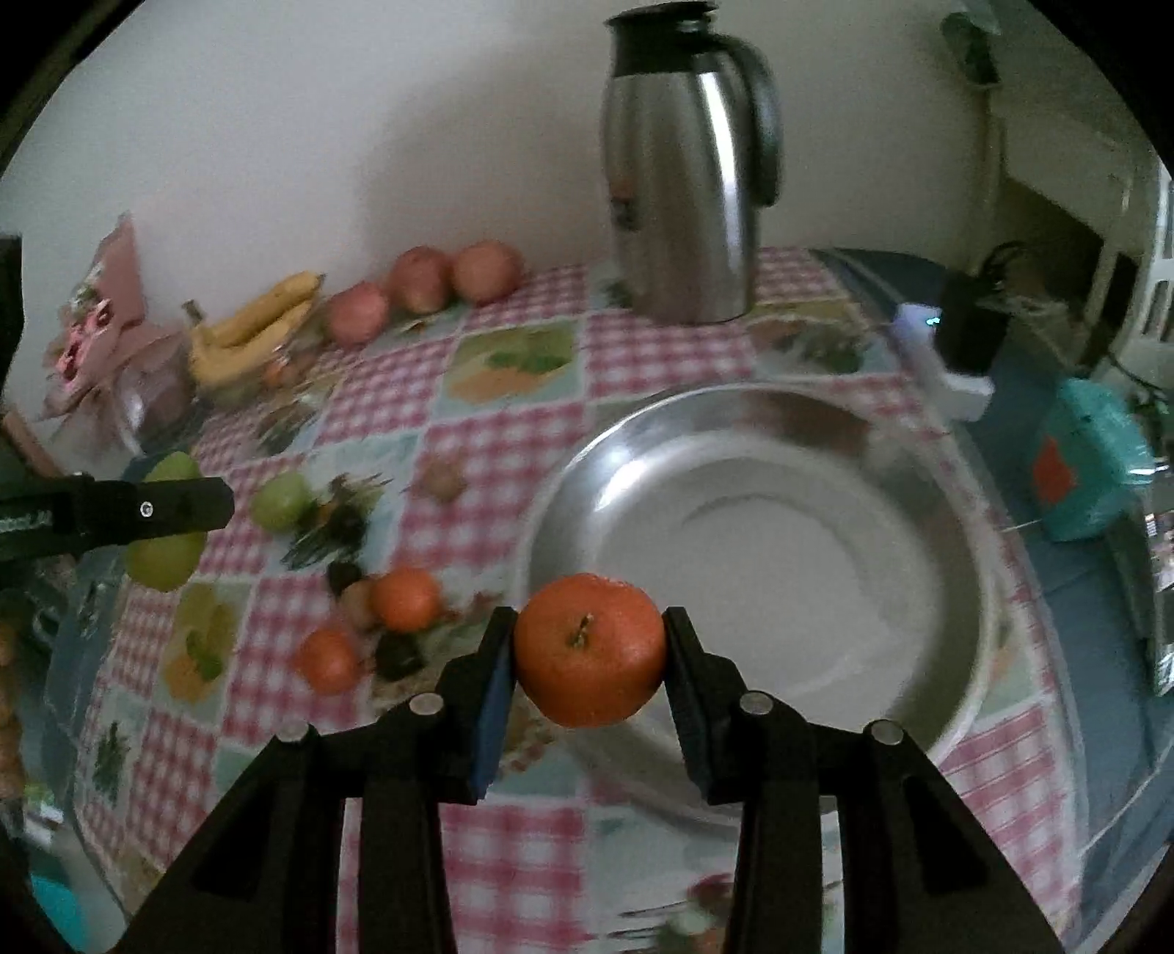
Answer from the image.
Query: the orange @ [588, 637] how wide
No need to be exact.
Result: around 36 mm
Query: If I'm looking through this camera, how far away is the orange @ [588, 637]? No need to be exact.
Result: around 96 mm
